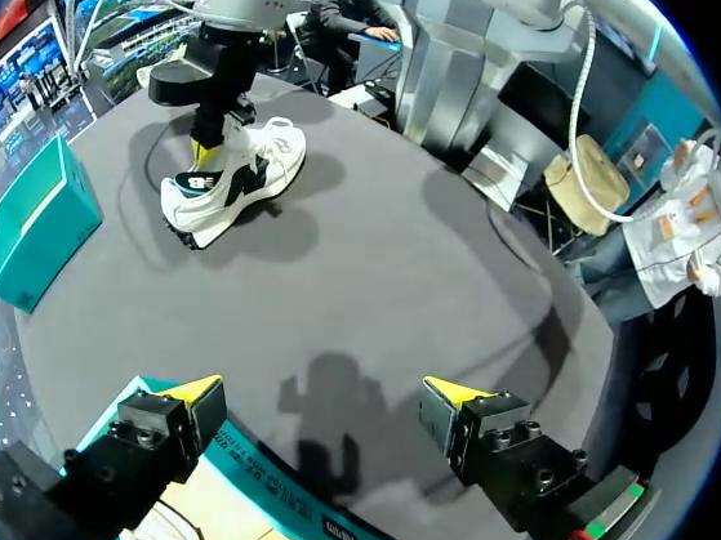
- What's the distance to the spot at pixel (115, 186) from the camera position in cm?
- About 40.8cm.
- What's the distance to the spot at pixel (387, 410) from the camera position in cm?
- About 32.7cm.
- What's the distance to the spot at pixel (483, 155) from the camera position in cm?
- About 96.4cm.
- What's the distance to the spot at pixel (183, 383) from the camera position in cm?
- About 29.2cm.
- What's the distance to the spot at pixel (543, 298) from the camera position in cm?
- About 44.6cm.
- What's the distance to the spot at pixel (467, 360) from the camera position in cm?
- About 37.3cm.
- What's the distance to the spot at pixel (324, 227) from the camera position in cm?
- About 43.1cm.
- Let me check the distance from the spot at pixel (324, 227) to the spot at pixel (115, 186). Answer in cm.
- About 50.6cm.
